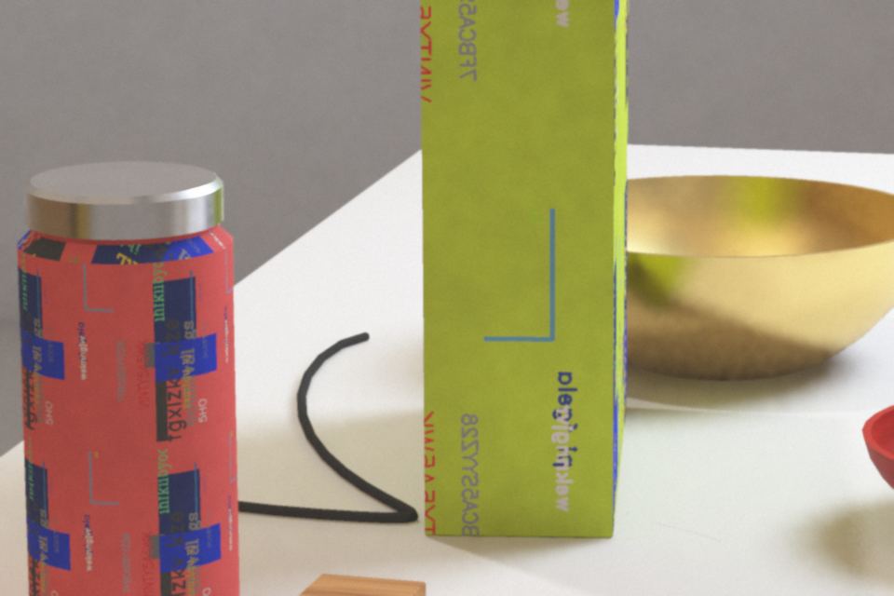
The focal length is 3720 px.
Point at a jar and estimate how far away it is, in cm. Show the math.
Position in the image: (128, 382)
Opposite edges: (21, 381), (234, 377)
Size in pixels = √((234 − 21)² + (381 − 377)²) = 213 px
Physical size ≈ 6.6 cm
Distance = focal length × physical size / size in pixels = 3720 × 6.6 / 213 = 115.3 cm
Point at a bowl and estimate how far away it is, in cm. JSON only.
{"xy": [752, 294], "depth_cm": 143.7}
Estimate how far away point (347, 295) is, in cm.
164.6
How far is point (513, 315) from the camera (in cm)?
125.9
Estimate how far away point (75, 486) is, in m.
1.148
